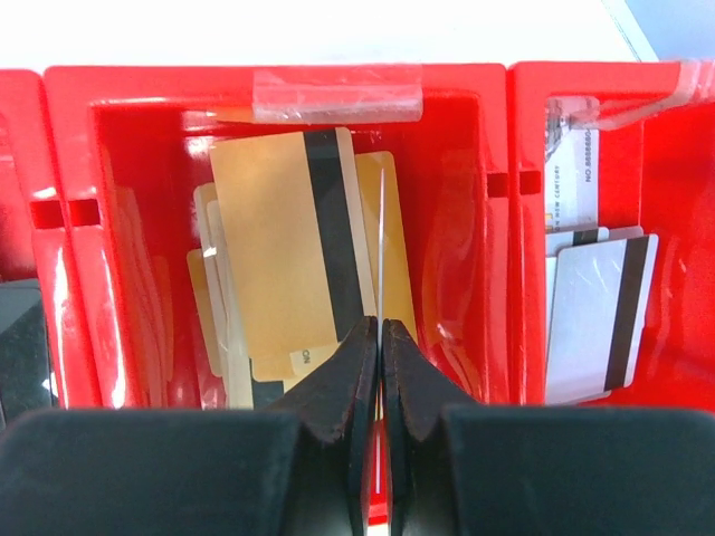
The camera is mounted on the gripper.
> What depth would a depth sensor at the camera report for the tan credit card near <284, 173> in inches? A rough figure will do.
7 in
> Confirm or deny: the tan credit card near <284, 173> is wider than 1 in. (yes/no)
yes
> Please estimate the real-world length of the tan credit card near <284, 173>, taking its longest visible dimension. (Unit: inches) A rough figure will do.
3 in
